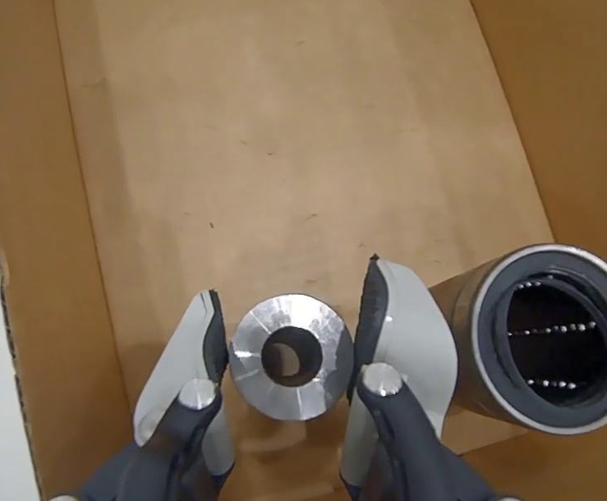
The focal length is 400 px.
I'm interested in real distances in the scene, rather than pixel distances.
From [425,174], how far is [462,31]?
0.080m

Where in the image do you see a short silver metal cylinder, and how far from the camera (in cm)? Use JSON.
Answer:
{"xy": [319, 385], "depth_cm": 10.8}

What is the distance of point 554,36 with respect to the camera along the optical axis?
0.537 feet

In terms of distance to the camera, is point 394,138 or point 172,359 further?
point 394,138

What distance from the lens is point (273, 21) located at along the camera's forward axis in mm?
197

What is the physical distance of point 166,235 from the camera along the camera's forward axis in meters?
0.172

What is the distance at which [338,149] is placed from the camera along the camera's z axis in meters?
0.185

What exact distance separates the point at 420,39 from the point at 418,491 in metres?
0.203

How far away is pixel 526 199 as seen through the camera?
18.4 cm

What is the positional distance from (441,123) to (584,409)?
13.9 cm

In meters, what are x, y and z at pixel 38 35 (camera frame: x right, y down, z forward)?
(-0.111, -0.090, 0.168)

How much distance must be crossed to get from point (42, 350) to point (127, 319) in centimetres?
5.3

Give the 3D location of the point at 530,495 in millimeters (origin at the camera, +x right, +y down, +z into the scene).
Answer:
(73, 78, 114)

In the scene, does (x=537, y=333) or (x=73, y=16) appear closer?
(x=537, y=333)

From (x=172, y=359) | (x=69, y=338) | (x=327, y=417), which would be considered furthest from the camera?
(x=327, y=417)

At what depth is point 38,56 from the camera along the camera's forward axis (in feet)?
0.535

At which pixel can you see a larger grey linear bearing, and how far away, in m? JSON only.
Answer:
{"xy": [562, 344], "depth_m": 0.112}

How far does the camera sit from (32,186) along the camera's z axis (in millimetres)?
131

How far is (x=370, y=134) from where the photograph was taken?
7.37 inches
